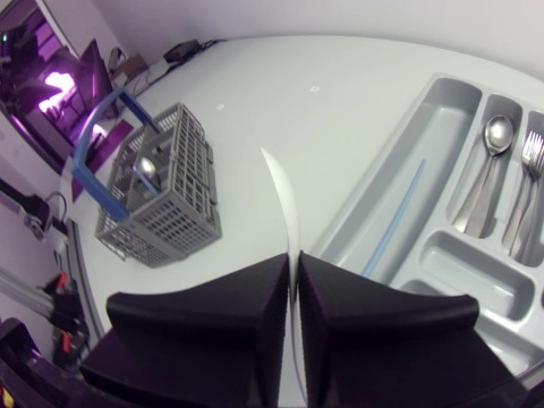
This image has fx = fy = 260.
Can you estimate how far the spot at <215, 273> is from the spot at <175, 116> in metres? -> 0.296
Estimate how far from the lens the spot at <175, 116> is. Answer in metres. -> 0.438
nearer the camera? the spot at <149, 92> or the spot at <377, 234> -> spot at <377, 234>
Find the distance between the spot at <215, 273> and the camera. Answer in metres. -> 0.330
